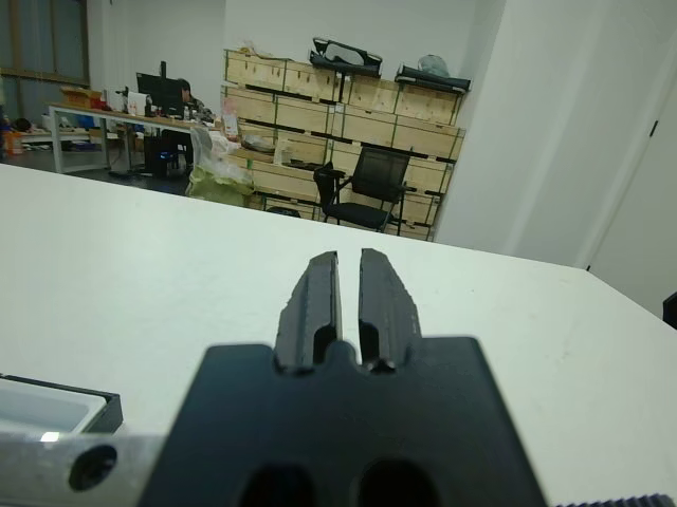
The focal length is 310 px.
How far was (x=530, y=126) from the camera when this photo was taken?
2.38 metres

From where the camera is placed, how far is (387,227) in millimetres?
2735

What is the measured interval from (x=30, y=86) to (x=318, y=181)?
14.253ft

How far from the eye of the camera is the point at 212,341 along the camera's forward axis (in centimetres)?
26.4

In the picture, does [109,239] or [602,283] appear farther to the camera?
[602,283]

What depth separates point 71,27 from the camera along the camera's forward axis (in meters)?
3.95

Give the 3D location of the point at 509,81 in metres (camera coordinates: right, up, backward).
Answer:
(1.187, 1.410, -2.319)

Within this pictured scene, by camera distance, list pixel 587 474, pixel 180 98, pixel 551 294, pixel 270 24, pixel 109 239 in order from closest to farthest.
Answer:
pixel 587 474 < pixel 109 239 < pixel 551 294 < pixel 270 24 < pixel 180 98

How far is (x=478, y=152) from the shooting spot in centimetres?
251.4

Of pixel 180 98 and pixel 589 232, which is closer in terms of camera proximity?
pixel 589 232

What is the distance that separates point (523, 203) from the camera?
100.09 inches

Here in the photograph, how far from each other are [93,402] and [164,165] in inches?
162.91

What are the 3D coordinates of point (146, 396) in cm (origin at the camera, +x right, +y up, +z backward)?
(-13.2, -8.2, -20.4)

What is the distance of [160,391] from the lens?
0.21 meters

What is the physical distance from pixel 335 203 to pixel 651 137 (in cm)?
232.3

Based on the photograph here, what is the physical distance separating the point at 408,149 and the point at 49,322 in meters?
2.77

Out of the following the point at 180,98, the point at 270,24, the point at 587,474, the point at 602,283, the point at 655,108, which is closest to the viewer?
the point at 587,474

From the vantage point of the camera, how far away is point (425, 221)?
287.2 centimetres

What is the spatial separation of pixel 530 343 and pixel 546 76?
271.8 cm

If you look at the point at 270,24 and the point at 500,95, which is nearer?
the point at 500,95

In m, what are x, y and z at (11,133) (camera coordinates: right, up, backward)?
(-3.906, 1.590, -3.445)

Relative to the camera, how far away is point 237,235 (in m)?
0.51

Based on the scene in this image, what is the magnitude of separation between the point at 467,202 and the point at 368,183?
33.14 inches
